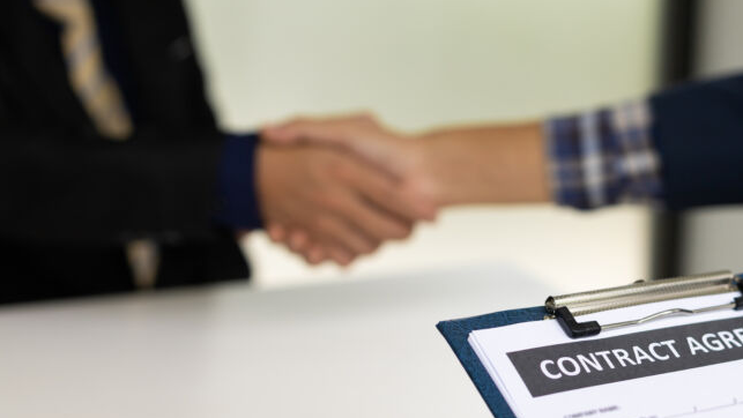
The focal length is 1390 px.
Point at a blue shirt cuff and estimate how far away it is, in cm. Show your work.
Pixel: (238, 184)
Edges: (237, 135), (238, 228)
Size in pixels = √((238 − 237)² + (228 − 135)²) = 93 px
Real size ≈ 8.3 cm
Depth = focal length × real size ÷ size in pixels = 1390 × 8.3 ÷ 93 = 124.1 cm
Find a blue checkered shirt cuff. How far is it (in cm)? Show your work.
Pixel: (604, 157)
Edges: (549, 158), (658, 155)
Size in pixels = √((658 − 549)² + (158 − 155)²) = 109 px
Real size ≈ 9.6 cm
Depth = focal length × real size ÷ size in pixels = 1390 × 9.6 ÷ 109 = 122.4 cm
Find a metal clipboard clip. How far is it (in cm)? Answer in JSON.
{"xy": [647, 296], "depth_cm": 73.9}
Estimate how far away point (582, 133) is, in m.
1.24
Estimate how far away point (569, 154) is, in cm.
124.9
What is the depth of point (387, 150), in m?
1.27
